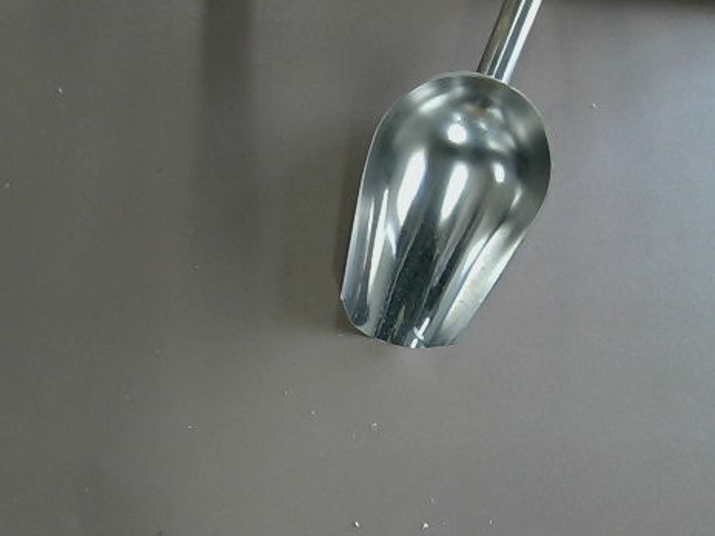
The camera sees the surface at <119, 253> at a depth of 37.5 cm.
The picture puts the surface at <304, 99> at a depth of 39.8 cm.
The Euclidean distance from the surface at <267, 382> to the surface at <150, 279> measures 8.4 cm.
